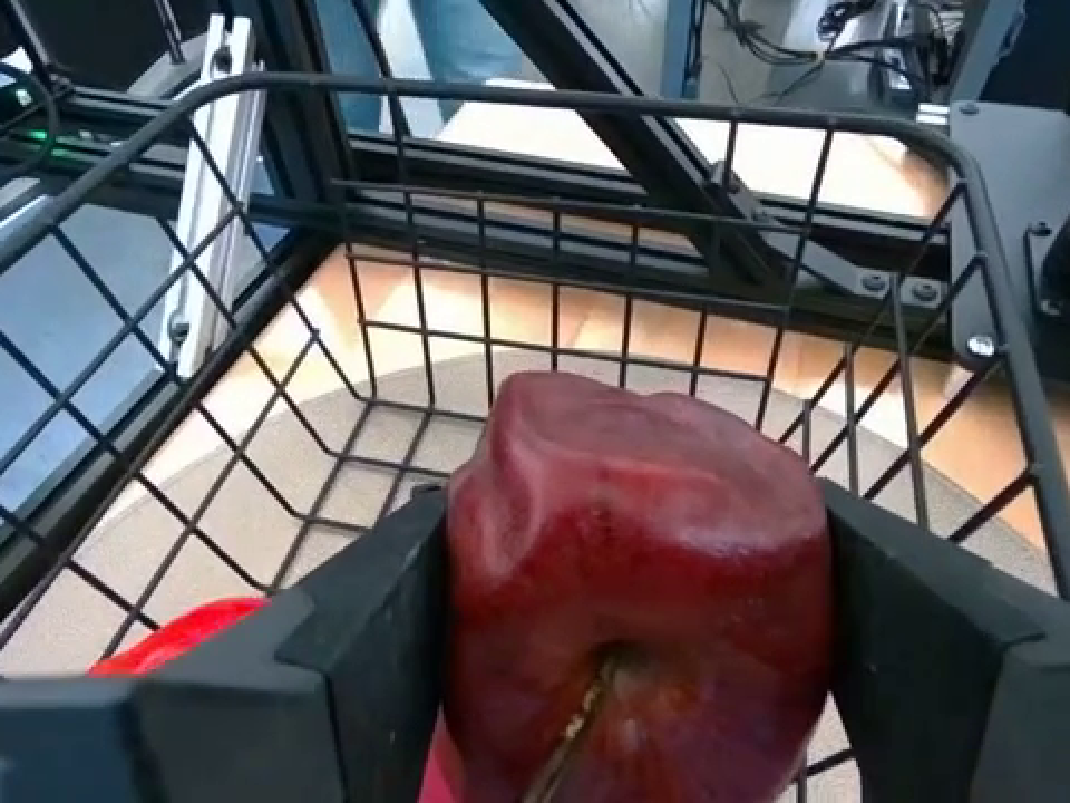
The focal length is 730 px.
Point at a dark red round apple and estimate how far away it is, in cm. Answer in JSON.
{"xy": [638, 536], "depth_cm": 8.3}
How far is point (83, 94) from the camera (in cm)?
44.5
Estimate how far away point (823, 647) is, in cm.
9.0
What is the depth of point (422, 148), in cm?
39.1
